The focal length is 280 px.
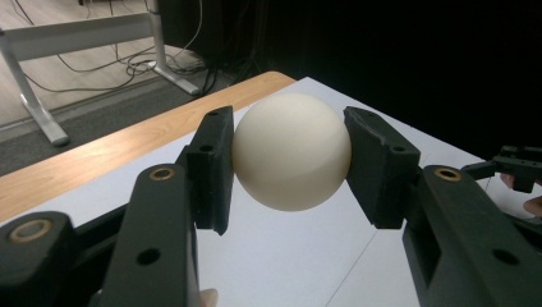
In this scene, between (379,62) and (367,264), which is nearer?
(367,264)

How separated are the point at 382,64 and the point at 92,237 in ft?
4.259

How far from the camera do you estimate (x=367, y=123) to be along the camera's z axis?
0.098 meters

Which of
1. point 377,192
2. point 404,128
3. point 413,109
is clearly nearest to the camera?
point 377,192

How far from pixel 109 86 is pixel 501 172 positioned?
2019 mm

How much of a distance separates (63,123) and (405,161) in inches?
70.43

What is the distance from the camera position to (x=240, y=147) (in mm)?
102

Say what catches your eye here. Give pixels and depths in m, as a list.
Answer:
- cream-white ball [292,150]: 0.096 m

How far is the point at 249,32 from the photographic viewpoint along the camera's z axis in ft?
5.444

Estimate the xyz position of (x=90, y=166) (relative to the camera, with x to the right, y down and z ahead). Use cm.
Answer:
(-25.7, 1.9, 39.2)

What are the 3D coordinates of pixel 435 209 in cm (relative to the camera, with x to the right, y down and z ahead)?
(4.0, 1.4, 6.7)

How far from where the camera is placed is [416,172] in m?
0.083

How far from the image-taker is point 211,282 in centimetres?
27.0

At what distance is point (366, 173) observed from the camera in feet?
0.308

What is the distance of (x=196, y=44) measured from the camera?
6.270 feet

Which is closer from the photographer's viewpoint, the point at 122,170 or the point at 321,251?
the point at 321,251

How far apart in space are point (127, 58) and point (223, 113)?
238.5 cm

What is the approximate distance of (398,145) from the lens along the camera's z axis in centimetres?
8.3
